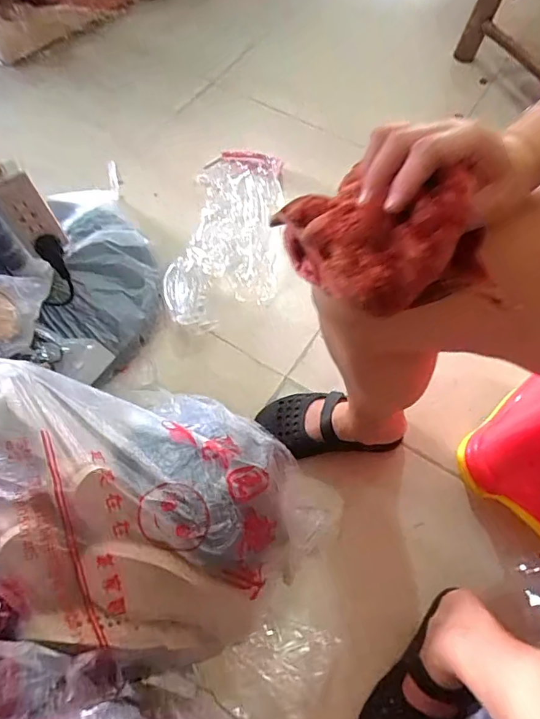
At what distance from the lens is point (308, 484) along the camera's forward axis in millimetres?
728

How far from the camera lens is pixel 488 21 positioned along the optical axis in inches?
46.27

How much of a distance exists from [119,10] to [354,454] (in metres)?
1.301

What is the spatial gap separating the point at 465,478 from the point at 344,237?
0.578 meters

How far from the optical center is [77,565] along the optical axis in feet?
1.691

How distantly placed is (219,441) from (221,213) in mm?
557

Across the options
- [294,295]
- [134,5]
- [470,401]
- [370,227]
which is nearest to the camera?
[370,227]

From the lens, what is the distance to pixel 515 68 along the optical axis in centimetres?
127.1

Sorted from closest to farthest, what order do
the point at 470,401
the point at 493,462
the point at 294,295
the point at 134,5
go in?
the point at 493,462, the point at 470,401, the point at 294,295, the point at 134,5

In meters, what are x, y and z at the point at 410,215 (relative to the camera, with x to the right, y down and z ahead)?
(0.087, -0.088, 0.291)

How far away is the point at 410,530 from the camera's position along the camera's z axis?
72.0 cm

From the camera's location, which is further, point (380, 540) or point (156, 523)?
point (380, 540)

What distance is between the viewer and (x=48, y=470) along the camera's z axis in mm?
514

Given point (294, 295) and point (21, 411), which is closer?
point (21, 411)

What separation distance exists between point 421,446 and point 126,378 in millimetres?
515

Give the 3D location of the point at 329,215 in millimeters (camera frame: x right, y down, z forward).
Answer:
(40, -97, 321)

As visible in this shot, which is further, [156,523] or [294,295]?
[294,295]

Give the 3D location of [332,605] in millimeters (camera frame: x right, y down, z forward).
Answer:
(89, 353, 674)

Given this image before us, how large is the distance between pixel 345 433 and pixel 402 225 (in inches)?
17.66

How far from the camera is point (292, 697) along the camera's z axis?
1.987 ft

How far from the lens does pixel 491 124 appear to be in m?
1.292

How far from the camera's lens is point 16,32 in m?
1.243

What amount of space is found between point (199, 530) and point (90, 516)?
0.403ft
